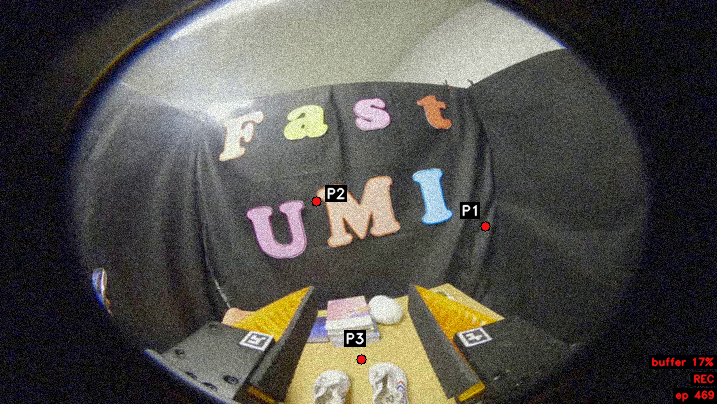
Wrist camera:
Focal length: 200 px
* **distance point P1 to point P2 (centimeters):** 91
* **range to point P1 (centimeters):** 91
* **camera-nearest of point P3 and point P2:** point P3
